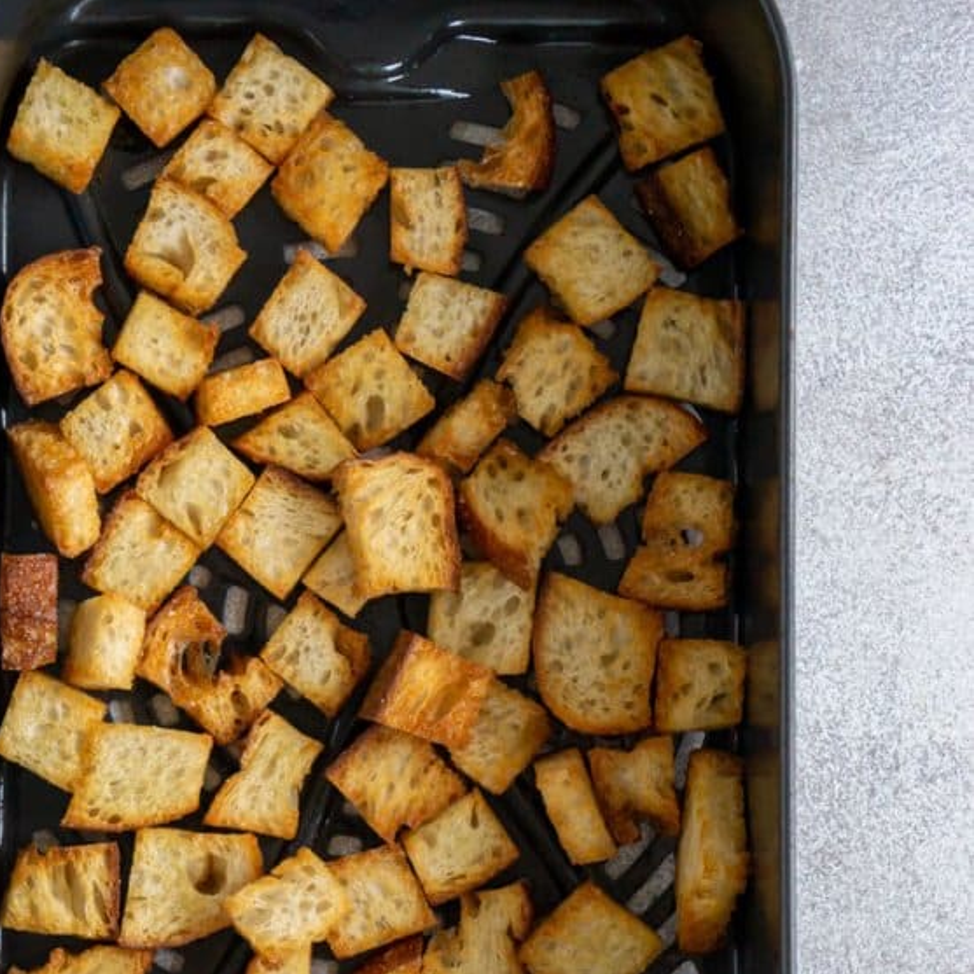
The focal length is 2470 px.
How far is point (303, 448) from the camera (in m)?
0.506
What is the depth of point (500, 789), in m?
0.507
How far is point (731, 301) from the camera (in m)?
0.505
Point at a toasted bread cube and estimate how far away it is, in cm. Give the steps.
Pixel: (709, 850)
Opposite edges: (700, 953), (719, 751)
Span in the image = √((719 - 700)² + (953 - 751)²) = 203 px
Real span ≈ 4.1 cm
Depth = focal length · real span / span in the image = 2470 · 4.1 / 203 = 49.9 cm
